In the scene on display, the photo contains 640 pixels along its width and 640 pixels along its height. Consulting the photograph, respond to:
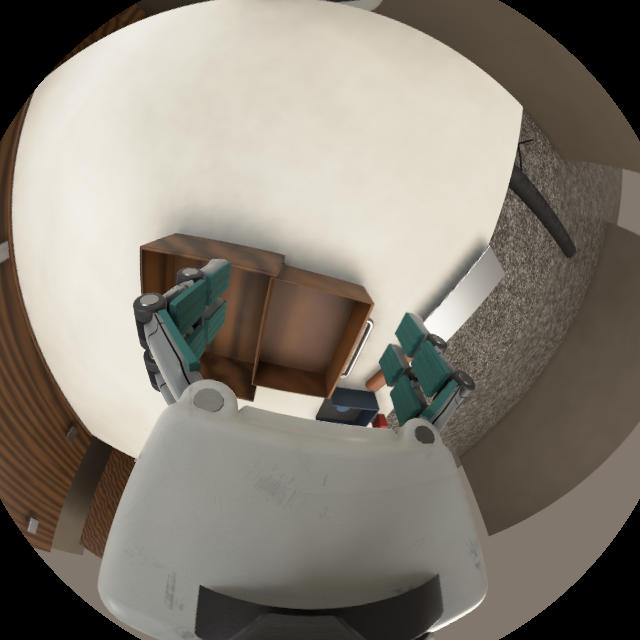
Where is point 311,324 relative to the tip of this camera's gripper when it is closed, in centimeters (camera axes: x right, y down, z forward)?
(-0.7, 0.8, 16.4)

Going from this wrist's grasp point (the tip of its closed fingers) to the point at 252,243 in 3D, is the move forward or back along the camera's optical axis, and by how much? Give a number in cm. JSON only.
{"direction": "forward", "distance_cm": 10.7}

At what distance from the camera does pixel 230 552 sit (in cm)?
1.9

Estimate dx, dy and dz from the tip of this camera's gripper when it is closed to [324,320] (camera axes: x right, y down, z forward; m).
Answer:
(0.011, 0.003, 0.162)

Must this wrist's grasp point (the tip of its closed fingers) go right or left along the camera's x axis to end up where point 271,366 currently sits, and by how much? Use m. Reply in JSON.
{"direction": "left", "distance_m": 0.072}

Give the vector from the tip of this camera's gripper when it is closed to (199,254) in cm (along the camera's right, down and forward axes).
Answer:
(-11.3, -6.2, 3.9)

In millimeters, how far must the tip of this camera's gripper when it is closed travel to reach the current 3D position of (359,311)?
138

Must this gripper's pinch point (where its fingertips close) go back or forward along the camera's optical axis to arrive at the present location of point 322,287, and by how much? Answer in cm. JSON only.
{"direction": "forward", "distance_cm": 8.7}

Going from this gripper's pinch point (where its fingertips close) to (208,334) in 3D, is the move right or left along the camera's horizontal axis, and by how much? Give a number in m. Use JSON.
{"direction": "left", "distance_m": 0.063}

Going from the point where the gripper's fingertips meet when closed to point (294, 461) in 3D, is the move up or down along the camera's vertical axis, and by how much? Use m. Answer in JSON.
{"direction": "down", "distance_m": 0.031}

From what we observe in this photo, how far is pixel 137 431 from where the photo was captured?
49.5cm

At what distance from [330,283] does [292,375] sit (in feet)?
0.53

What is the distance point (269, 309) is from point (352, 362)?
0.453 ft

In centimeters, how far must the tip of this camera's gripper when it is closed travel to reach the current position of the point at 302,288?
14.3

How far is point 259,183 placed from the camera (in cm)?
21.9

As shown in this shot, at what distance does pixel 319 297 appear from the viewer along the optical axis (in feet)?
0.96

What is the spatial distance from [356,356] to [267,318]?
135mm

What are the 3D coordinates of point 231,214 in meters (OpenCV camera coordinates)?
(-0.109, -0.129, 0.235)

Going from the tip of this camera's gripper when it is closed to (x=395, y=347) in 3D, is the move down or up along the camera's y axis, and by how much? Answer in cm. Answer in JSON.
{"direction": "down", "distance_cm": 2.2}

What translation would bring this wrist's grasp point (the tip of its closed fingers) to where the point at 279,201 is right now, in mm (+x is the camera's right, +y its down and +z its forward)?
(-43, -138, 84)
